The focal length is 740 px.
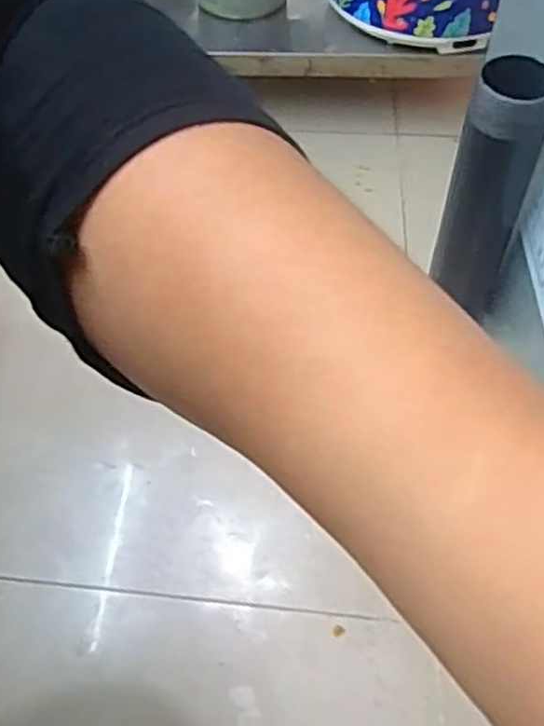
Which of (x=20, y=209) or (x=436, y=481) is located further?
(x=20, y=209)

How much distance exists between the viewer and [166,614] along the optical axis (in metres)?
0.629

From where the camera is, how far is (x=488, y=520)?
0.128m

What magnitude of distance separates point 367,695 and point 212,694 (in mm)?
114

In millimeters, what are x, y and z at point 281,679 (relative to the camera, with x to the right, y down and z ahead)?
(4, 232, 606)

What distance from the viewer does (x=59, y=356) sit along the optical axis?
749mm

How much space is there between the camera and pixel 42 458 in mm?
702

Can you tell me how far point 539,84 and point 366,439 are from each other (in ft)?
0.977

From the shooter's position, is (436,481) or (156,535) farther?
(156,535)

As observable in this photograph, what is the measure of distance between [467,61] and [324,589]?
23.28 inches

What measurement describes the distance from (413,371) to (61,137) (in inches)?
4.82

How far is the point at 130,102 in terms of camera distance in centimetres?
20.5

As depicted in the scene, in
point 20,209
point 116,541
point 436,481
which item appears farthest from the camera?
point 116,541

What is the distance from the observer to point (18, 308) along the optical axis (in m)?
0.757

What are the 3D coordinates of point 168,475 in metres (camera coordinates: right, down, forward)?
(-0.097, 0.098, 0.693)

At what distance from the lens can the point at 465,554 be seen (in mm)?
128

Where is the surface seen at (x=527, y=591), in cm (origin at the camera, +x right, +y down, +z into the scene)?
(3.8, 3.3, 12.2)

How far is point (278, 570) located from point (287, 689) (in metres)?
0.085

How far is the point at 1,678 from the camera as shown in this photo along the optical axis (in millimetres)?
605

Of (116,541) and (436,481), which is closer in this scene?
(436,481)

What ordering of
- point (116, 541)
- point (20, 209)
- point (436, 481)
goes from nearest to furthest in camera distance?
1. point (436, 481)
2. point (20, 209)
3. point (116, 541)

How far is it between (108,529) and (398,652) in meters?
0.253

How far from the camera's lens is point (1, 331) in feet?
2.462
